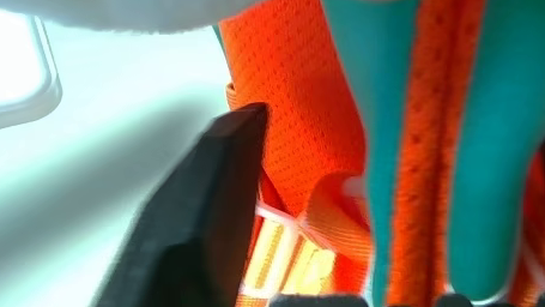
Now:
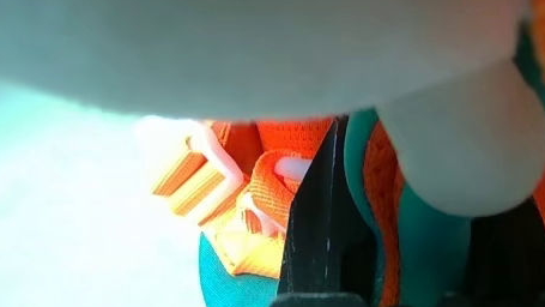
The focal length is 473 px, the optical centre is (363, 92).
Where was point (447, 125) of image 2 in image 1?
out of view
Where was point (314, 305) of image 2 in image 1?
on the gripper
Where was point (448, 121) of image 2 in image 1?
out of view
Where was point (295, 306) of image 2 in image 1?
on the gripper
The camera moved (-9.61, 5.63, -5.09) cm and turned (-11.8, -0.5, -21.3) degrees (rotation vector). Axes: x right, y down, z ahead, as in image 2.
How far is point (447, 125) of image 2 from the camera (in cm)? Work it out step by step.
In image 1: out of view, so can't triangulate
Depth ≈ 6.3 cm
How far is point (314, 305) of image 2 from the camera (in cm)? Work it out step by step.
In image 1: it moves with the camera, so can't triangulate
Depth ≈ 6.4 cm
